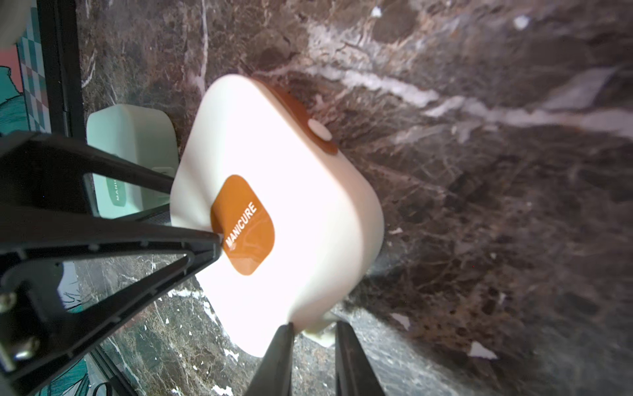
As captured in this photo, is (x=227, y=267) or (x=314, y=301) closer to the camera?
(x=314, y=301)

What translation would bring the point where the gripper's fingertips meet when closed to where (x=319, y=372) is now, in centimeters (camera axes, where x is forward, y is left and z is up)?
(3.4, -0.3, -4.1)

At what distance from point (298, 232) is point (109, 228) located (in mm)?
72

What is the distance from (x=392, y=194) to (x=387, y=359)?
7.3cm

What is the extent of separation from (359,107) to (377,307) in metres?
0.084

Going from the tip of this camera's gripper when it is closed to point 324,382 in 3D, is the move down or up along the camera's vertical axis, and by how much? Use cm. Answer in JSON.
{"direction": "down", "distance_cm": 4.6}

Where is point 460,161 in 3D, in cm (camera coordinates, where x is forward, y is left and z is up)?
(7.8, -5.2, 1.4)

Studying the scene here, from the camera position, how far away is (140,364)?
1.012 ft

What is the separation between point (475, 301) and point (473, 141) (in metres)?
0.054

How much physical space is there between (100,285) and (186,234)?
0.406 metres

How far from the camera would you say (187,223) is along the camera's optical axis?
130mm

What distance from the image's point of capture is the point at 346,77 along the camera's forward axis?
9.6cm

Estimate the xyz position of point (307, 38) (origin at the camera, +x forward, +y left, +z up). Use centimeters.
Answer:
(10.3, 0.3, 7.1)

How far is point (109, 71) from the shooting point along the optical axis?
22.4 cm

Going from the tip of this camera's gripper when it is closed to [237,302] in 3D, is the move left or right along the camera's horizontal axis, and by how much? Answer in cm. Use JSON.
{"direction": "left", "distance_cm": 4.0}

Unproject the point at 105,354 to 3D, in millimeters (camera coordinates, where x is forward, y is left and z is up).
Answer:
(410, 387, -260)

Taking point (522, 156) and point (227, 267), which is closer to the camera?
point (522, 156)

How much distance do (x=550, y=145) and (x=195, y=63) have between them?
0.186m

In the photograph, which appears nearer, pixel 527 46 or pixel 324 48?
pixel 527 46

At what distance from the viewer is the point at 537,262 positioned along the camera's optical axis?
0.234 ft

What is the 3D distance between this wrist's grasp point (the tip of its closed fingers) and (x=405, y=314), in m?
0.040

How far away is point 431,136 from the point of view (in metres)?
0.082

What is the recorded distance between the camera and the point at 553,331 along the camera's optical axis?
72 mm

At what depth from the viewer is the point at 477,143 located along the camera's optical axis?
2.96 inches

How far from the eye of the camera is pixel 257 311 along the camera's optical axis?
0.108m
